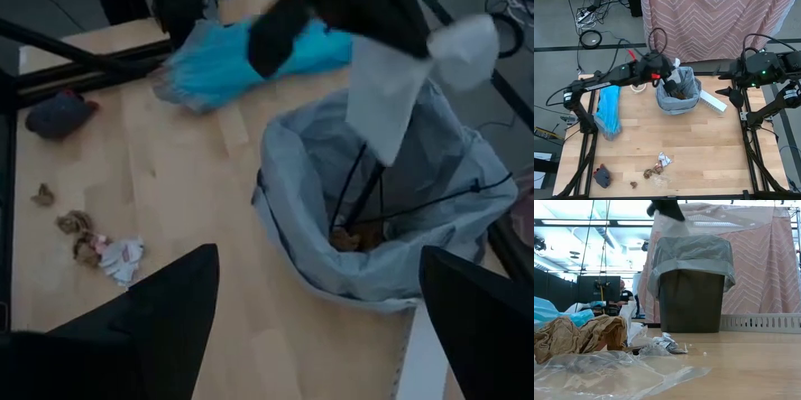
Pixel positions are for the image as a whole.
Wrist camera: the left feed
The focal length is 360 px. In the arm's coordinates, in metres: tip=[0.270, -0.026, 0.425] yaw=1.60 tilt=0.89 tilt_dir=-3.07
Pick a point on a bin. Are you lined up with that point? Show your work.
Bin: pixel (390, 210)
Where the gripper would land if lowered straight down: (304, 376)
Error right in the image ≈ 0.127 m
Error up in the image ≈ 0.207 m
Image right, in the arm's axes = (cos(yaw), sin(yaw)) = (cos(1.60), sin(1.60)) = (-0.029, 1.000)
Image up, in the arm's axes = (-sin(yaw), cos(yaw)) = (-1.000, -0.029)
Move = error right × image right + error up × image up = 0.127 × (-0.029, 1.000) + 0.207 × (-1.000, -0.029) = (-0.211, 0.121) m
Goal = tip + move = (0.270, -0.026) + (-0.211, 0.121) = (0.059, 0.095) m
Distance to move = √((-0.211)² + 0.121²) = 0.243 m
Lined up (within 0.02 m)? 0.243 ≥ 0.02, so no
